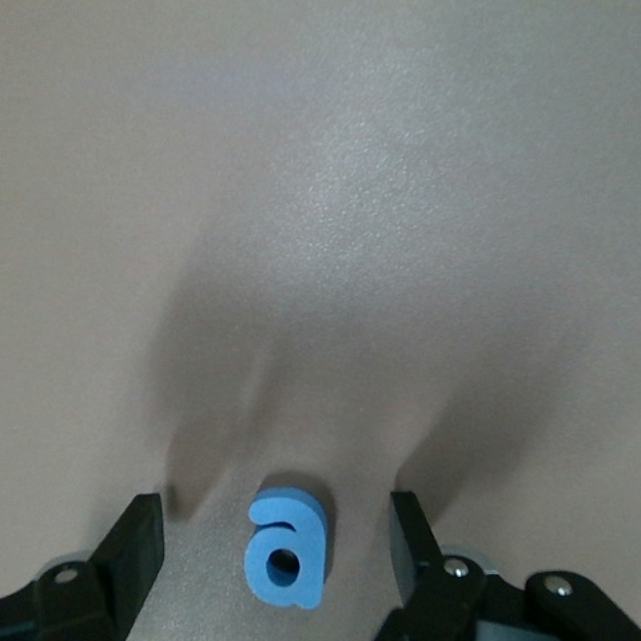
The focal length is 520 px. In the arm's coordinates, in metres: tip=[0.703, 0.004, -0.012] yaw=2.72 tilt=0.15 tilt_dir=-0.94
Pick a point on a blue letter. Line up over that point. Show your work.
Blue letter: pixel (285, 554)
Going straight down, the gripper lands at: (275, 510)
Offset right in the image ≈ 0.004 m
Offset up in the image ≈ -0.010 m
Image right, in the arm's axes = (cos(yaw), sin(yaw)) = (cos(2.72), sin(2.72)) = (-0.912, 0.409)
Image up, in the arm's axes = (-sin(yaw), cos(yaw)) = (-0.409, -0.912)
Move = offset right × image right + offset up × image up = 0.004 × (-0.912, 0.409) + (-0.010) × (-0.409, -0.912) = (0.000, 0.011) m
New position = tip + move = (0.703, 0.004) + (0.000, 0.011) = (0.703, 0.015) m
Distance to move = √(0.000² + 0.011²) = 0.011 m
Lined up before moving (within 0.02 m)? 0.011 < 0.02, so yes
